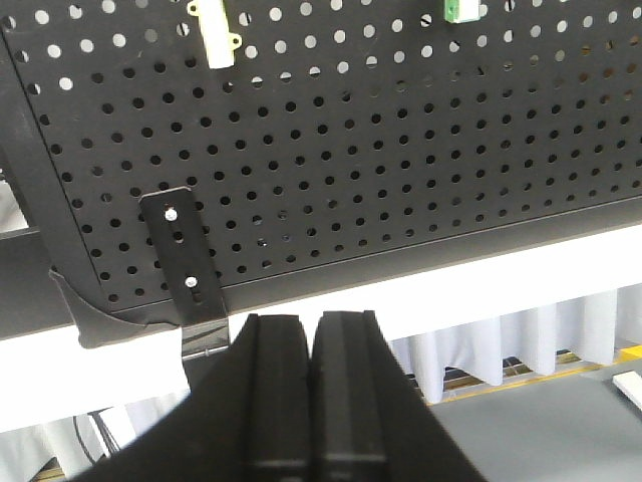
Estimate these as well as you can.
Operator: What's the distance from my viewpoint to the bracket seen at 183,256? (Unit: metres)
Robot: 0.302 metres.
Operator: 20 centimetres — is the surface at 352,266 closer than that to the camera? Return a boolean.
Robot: False
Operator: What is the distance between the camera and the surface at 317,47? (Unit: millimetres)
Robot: 270 millimetres.
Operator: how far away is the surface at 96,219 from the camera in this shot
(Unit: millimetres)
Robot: 287 millimetres.
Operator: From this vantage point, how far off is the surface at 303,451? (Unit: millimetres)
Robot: 71 millimetres.
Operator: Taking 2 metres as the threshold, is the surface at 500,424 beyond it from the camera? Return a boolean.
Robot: False
